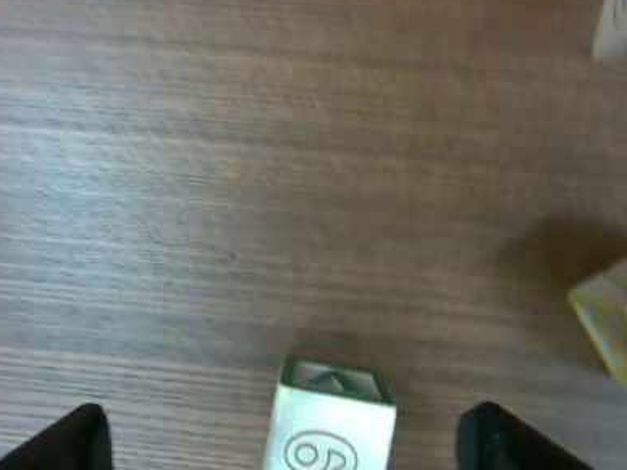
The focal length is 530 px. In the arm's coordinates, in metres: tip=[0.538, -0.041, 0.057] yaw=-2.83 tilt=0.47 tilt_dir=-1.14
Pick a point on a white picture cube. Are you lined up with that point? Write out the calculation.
White picture cube: at (333, 414)
Where the gripper would land: (300, 382)
Gap right in the image ≈ 0.008 m
Gap up in the image ≈ -0.007 m
Image right, in the arm's axes = (cos(yaw), sin(yaw)) = (cos(-2.83), sin(-2.83)) = (-0.952, -0.307)
Image up, in the arm's axes = (-sin(yaw), cos(yaw)) = (0.307, -0.952)
Move = gap right * image right + gap up * image up = 0.008 * (-0.952, -0.307) + (-0.007) * (0.307, -0.952) = (-0.010, 0.004) m
New position = tip + move = (0.538, -0.041) + (-0.010, 0.004) = (0.528, -0.037) m
Length of the move = sqrt((-0.010)^2 + 0.004^2) = 0.011 m
Lined up (within 0.02 m)? 0.011 < 0.02, so yes
